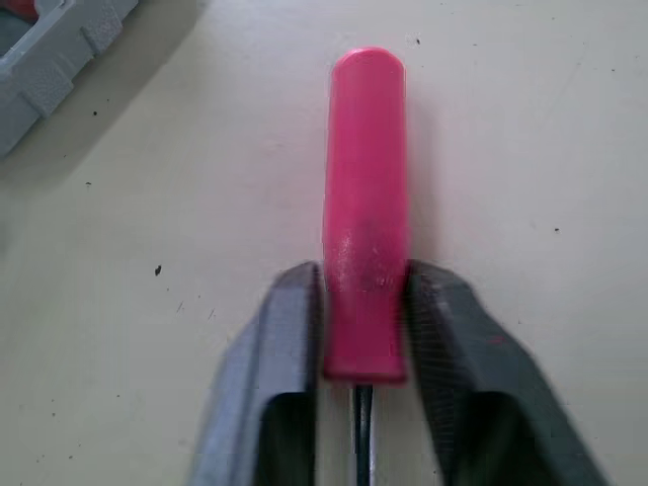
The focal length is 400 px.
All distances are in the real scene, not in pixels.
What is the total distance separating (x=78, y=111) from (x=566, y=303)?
149 millimetres

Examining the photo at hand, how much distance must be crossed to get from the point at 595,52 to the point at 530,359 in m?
0.120

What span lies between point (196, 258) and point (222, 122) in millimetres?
44

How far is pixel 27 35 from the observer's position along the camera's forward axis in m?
0.106

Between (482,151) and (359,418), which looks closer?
(359,418)

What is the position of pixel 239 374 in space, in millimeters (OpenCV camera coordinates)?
(-13, 20, 62)

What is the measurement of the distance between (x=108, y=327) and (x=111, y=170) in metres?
0.045

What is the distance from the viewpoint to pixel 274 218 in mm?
111

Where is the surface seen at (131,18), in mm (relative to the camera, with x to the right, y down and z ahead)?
(-65, -76, 131)

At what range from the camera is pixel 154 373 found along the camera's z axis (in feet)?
0.320

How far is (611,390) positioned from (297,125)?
0.355 feet

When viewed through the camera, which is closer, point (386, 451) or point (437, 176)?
point (386, 451)

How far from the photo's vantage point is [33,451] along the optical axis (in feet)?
0.302

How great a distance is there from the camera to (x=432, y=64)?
0.128m

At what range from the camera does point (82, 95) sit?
0.398ft

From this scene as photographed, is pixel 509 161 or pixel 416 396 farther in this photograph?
pixel 509 161

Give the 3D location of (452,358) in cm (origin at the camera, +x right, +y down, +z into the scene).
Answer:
(2.1, 1.9, 6.5)

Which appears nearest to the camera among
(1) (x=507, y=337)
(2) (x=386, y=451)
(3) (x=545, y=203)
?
(1) (x=507, y=337)

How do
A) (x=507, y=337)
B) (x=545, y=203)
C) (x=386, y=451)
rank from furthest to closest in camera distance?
1. (x=545, y=203)
2. (x=386, y=451)
3. (x=507, y=337)

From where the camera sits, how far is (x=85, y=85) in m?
0.122

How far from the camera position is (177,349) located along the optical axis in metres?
0.099

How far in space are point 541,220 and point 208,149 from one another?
97 mm

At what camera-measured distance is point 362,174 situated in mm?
95
